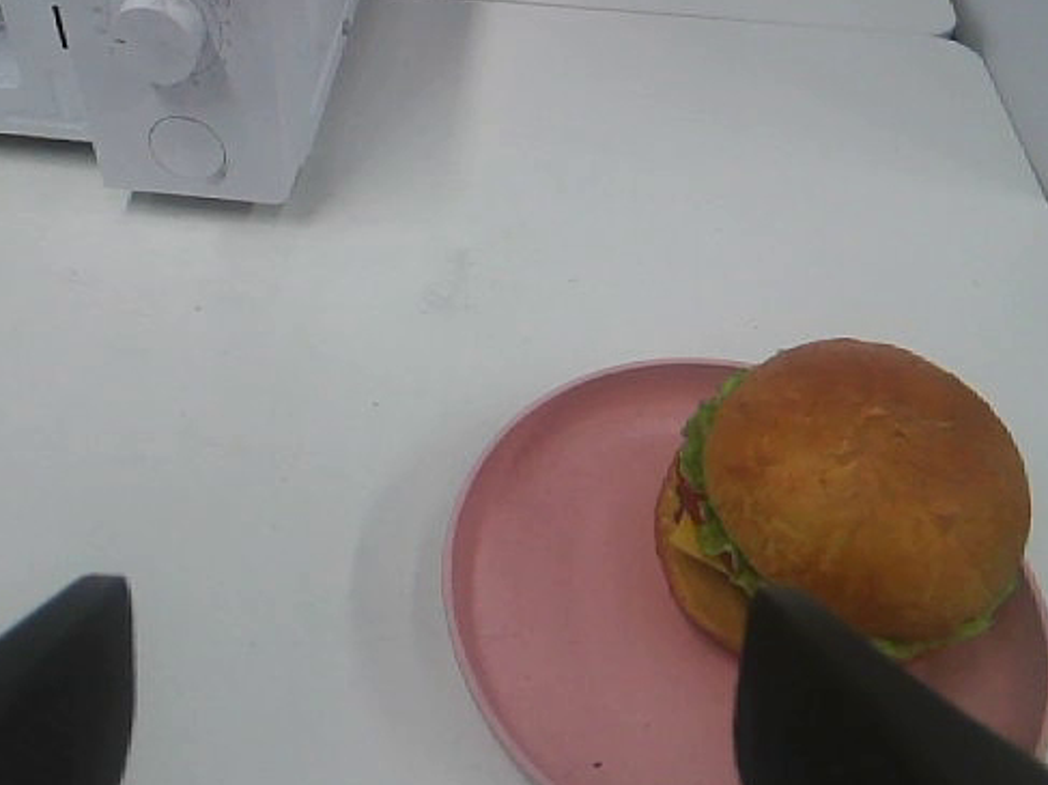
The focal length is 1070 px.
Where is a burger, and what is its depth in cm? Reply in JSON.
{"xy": [857, 474], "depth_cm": 33.2}
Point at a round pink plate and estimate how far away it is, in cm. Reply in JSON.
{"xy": [567, 609], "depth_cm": 39.7}
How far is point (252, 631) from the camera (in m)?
0.394
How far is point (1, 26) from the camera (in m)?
0.556
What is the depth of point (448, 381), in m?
0.474
